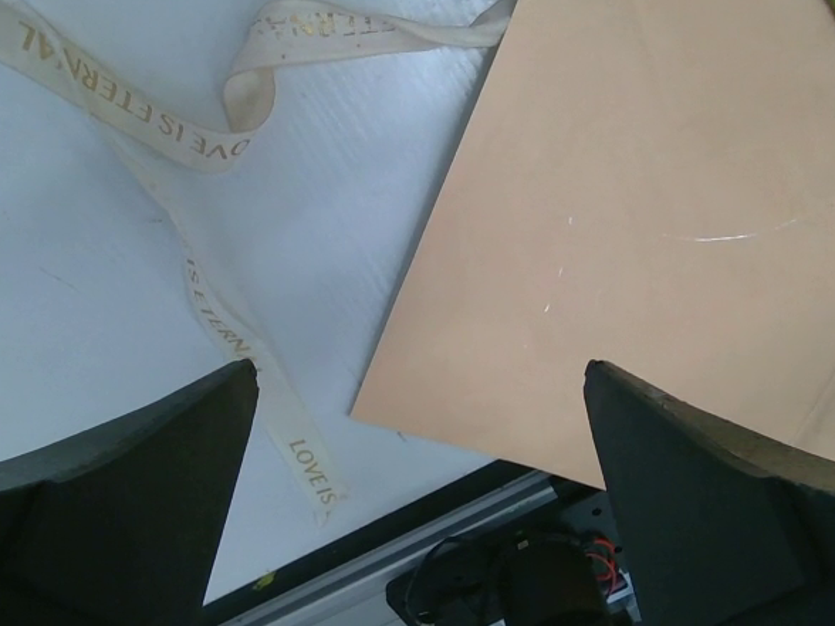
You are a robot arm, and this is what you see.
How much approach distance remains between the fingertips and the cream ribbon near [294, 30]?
13.9 cm
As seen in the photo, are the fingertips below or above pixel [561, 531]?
Above
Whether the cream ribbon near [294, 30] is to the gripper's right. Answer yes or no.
No
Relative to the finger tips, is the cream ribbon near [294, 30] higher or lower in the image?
Higher
